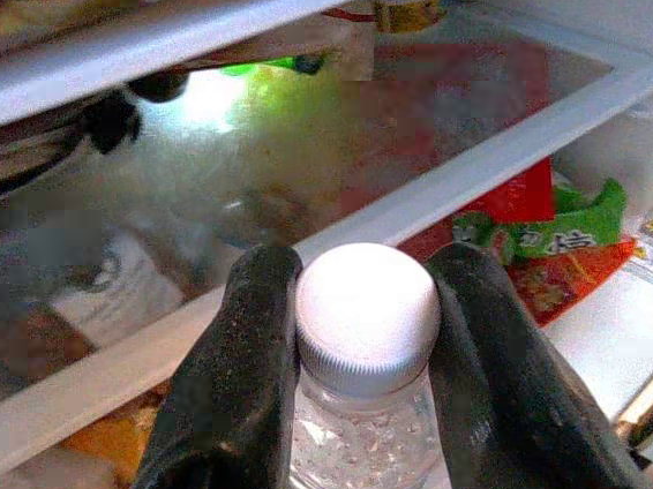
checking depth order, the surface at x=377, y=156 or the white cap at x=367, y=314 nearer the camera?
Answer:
white cap at x=367, y=314
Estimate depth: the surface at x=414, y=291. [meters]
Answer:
0.085
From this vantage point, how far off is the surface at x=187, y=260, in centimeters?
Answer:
39.0
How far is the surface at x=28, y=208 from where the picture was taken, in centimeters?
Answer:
36.8
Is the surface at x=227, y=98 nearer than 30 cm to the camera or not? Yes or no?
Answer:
no
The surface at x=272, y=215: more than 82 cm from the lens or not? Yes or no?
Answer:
no
